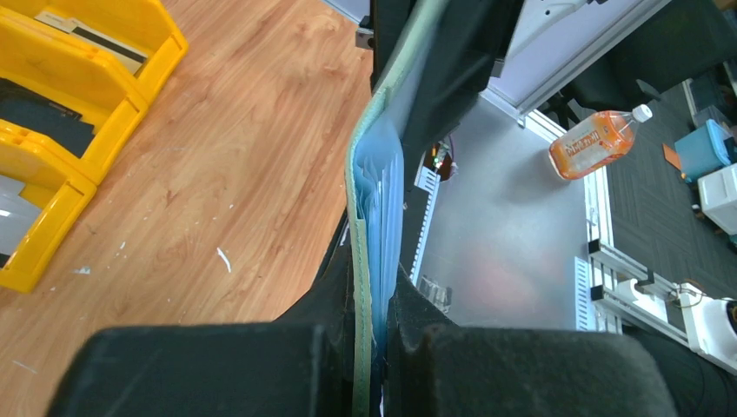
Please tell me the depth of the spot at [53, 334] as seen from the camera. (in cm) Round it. Its depth is about 35cm.
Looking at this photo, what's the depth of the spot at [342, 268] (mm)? Depth: 124mm.
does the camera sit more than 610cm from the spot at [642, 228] No.
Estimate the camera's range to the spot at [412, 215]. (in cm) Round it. Roughly 61cm from the viewpoint.
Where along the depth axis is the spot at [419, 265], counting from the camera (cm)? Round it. Roughly 57cm.
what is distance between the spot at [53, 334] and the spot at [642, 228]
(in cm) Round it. 326cm or so.
